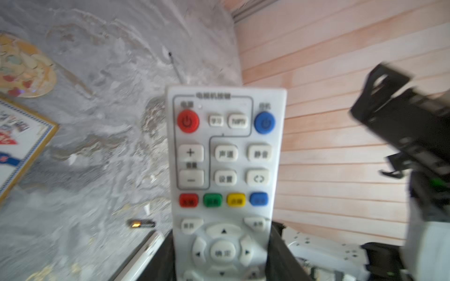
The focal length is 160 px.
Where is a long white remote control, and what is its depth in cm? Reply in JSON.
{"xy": [225, 123], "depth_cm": 6.4}
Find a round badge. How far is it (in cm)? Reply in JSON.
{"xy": [38, 79], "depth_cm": 17.4}
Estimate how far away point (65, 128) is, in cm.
19.5
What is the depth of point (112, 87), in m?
0.243
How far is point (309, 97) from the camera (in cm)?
64.3
